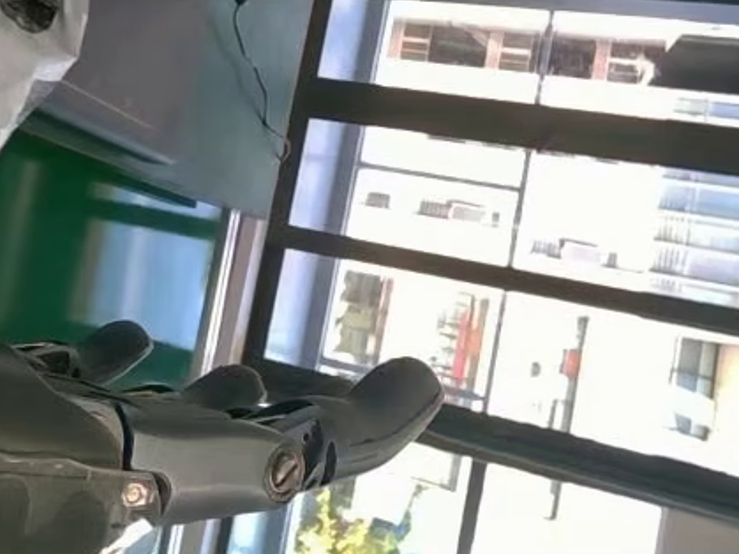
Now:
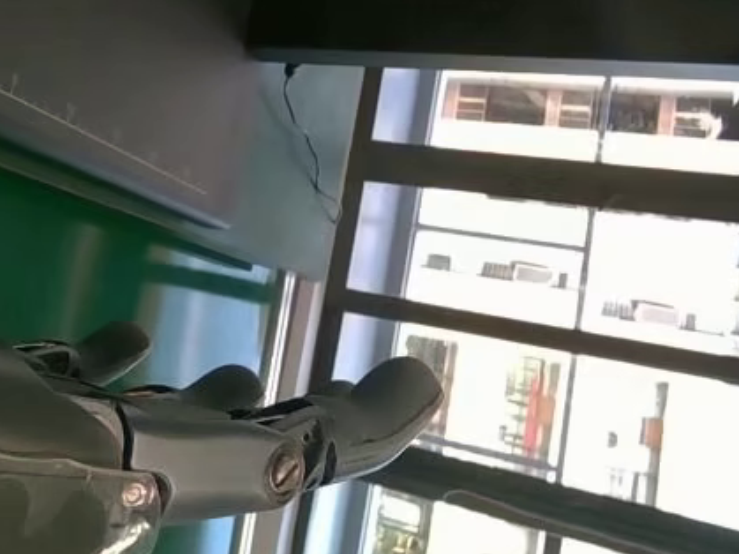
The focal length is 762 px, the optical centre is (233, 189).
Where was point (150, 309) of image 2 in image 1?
[94, 247]
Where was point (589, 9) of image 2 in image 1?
out of view
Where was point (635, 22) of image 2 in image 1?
out of view
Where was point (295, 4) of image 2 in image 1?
out of view
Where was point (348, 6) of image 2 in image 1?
out of view
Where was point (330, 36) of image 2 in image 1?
out of view
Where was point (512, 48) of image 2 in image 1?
out of view
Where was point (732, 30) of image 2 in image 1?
out of view
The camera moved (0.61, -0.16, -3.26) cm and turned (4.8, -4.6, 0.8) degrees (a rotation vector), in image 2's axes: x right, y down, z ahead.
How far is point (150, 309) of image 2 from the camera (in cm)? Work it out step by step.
Match in image 1: (94, 247)
Lens distortion: small
With the camera's turn undone = (94, 247) rotated by (-4.8, 4.6, -0.8) degrees = (157, 312)
Parallax in x = 157 - 150 = 7 px, too small to triangulate
Estimated depth ≈ 67.3 cm
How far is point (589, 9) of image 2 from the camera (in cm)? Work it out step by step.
Match in image 1: out of view, so can't triangulate
Estimated depth ≈ 53.2 cm
